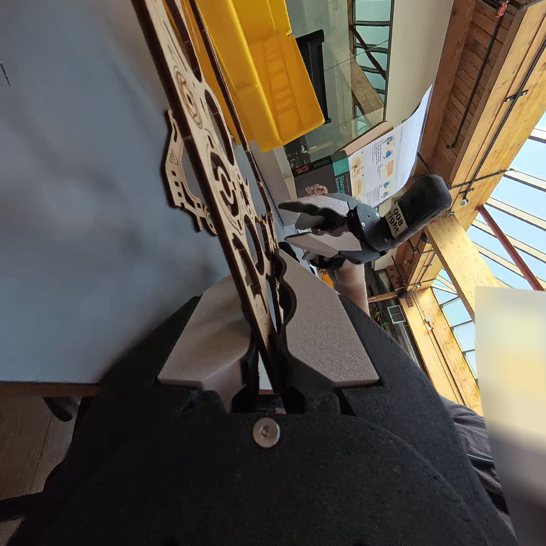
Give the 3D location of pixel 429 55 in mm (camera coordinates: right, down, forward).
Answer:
(2392, -3337, 3507)

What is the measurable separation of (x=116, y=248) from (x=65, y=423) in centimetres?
79.5

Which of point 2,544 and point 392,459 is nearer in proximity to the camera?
point 392,459

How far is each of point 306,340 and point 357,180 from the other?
83.7 cm

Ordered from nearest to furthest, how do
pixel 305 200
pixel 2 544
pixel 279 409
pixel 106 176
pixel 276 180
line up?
pixel 106 176 < pixel 279 409 < pixel 305 200 < pixel 276 180 < pixel 2 544

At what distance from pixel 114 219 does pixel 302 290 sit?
0.079 meters

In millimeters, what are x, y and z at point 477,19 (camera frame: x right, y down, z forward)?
(2746, -3412, 3083)

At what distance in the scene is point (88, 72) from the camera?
93mm

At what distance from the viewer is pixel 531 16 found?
2.252 metres

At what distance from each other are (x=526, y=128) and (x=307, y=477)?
5.349 metres

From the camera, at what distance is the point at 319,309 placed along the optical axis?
0.088 meters

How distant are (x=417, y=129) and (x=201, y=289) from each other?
0.963m

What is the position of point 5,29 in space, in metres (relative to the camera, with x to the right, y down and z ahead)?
(-0.079, -0.072, 0.068)

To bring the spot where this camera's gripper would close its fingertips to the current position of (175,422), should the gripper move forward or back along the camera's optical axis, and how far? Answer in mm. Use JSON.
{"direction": "back", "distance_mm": 101}

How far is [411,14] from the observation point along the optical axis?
3095 mm

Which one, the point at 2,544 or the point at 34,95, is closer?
the point at 34,95

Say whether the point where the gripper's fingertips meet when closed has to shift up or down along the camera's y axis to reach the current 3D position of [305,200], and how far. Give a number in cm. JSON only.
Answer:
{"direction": "up", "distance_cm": 7.0}

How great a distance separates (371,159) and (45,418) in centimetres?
115.4

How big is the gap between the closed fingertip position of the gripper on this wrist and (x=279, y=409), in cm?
15.7

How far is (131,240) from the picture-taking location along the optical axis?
92mm

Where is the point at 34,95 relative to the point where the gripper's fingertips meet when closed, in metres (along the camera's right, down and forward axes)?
(-0.073, -0.040, -0.082)

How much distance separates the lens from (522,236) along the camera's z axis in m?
4.576

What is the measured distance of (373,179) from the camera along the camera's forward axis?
2.662ft

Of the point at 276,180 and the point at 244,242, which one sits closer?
the point at 244,242

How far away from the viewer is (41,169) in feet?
0.222

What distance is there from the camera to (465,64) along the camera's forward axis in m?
3.481

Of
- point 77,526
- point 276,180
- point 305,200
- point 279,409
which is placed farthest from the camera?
point 276,180
